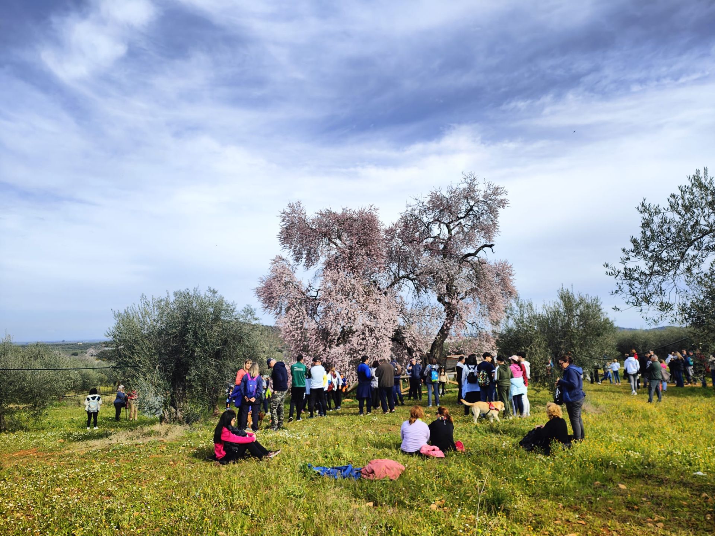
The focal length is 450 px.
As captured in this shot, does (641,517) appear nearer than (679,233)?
Yes

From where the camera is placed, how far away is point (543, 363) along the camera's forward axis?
21422 millimetres

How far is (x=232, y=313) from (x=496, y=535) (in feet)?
51.4

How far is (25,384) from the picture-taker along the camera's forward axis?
22.3m

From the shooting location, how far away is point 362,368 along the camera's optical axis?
16.2 meters

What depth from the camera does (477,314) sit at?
2616cm

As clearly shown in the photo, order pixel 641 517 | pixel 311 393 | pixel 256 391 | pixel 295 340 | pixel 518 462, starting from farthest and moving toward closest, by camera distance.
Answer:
1. pixel 295 340
2. pixel 311 393
3. pixel 256 391
4. pixel 518 462
5. pixel 641 517

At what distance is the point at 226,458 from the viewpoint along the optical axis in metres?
9.77

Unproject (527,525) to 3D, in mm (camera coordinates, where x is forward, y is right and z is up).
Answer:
(6309, 2393, -3624)

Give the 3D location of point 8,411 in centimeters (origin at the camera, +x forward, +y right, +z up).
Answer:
(2183, -1702, -699)

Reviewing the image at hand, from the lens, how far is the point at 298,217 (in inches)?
1029

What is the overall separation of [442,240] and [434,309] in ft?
14.5

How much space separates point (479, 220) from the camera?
2706cm

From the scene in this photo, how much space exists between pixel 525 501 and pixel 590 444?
368 cm

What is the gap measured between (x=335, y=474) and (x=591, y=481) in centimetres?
459

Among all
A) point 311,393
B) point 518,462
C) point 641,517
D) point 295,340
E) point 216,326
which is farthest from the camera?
point 295,340

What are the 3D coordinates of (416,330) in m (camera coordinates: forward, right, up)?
(25.08, 3.30, -3.49)

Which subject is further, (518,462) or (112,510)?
(518,462)

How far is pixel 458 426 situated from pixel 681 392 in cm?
1570

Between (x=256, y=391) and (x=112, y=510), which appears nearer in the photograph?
(x=112, y=510)

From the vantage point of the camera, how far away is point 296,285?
24703mm

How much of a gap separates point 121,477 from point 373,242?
18.4 metres

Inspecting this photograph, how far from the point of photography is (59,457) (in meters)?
12.1
